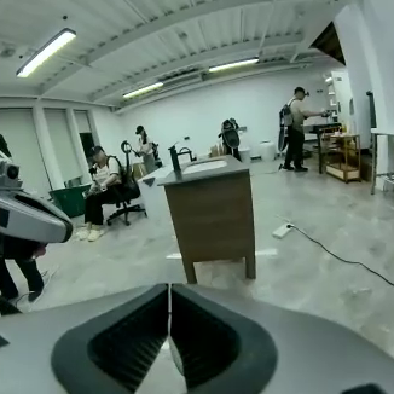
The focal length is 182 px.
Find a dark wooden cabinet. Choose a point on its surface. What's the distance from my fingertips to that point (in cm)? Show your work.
Where the fingertips would meet: at (160, 279), depth ≈ 10.7 cm
Dark wooden cabinet: at (211, 221), depth ≈ 100.7 cm
Ahead = object depth − fingertip depth = 100.7 − 10.7 = 90.0 cm
Right of the fingertips ≈ 23.2 cm
Down from the fingertips ≈ 10.5 cm
Total distance = √(ahead² + right² + down²) = √(90.0² + 23.2² + 10.5²) = 93.5 cm
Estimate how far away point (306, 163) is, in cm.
334.9
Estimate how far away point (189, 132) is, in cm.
496.1
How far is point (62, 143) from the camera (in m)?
3.91
